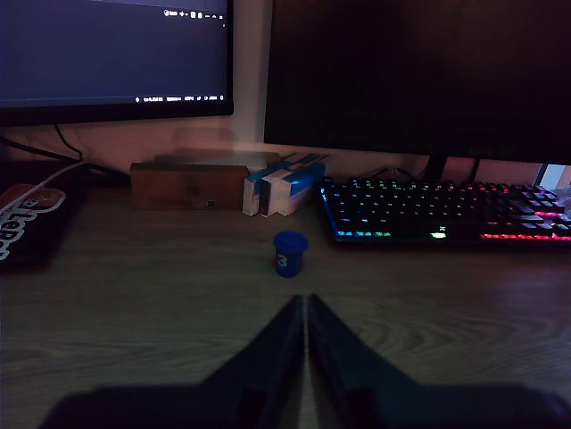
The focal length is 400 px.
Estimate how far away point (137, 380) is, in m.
0.288
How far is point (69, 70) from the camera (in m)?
0.402
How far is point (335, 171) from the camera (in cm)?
64.1
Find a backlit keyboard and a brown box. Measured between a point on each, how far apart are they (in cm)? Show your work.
Backlit keyboard: pixel (366, 210), depth ≈ 49.1 cm
Brown box: pixel (165, 187), depth ≈ 49.9 cm
Offset across the image ≈ 24.9 cm
Depth offset = 49.9 - 49.1 = 0.8 cm
Straight-line distance = √(offset across the image² + depth offset²) = √(24.9² + 0.8²) = 24.9 cm
